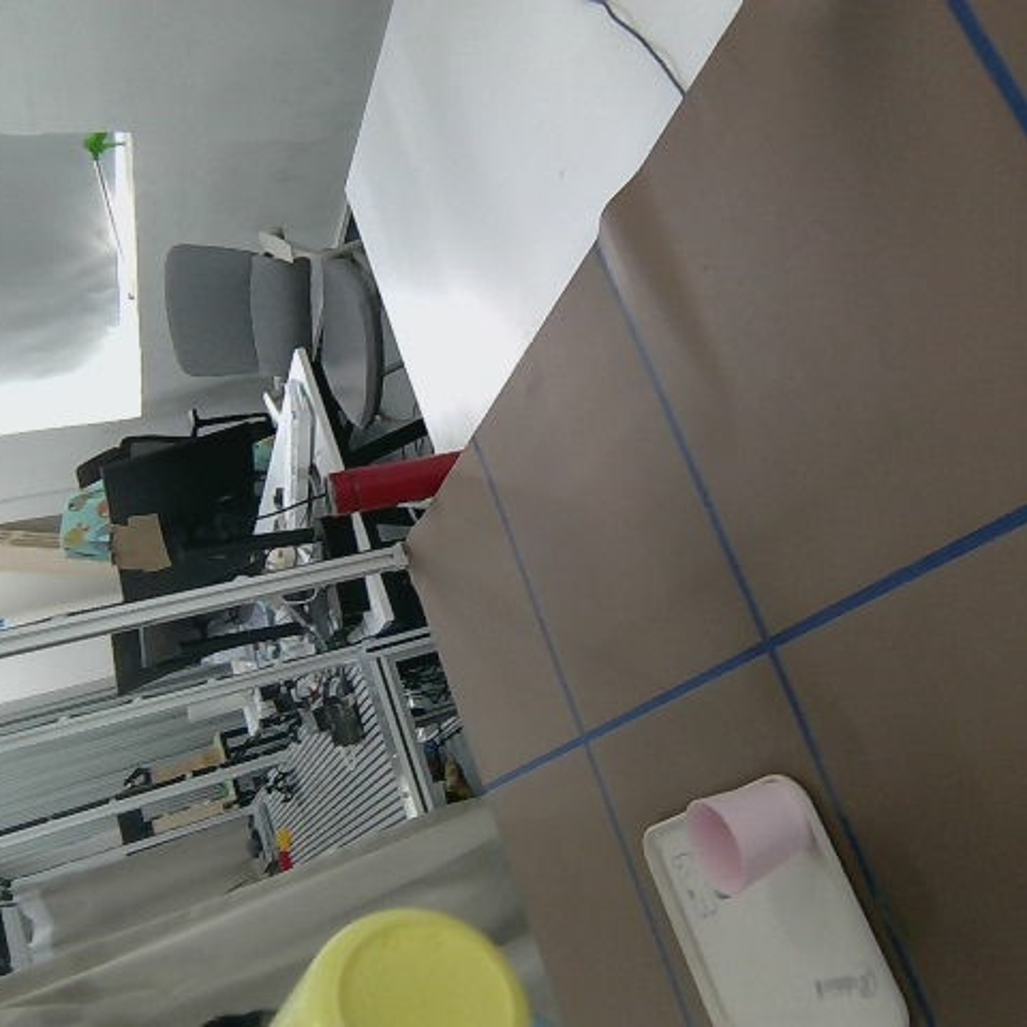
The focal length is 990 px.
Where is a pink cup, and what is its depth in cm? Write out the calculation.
Pixel: (747, 829)
Edge pixels: (696, 853), (808, 817)
Apparent size = sqrt((808 - 696)^2 + (853 - 817)^2) = 118 px
True size: about 9.8 cm
Distance from the camera = focal length * true size / apparent size = 990 * 9.8 / 118 = 82.2 cm
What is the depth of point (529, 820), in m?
1.351
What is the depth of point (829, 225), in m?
0.661
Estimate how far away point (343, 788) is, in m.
2.482
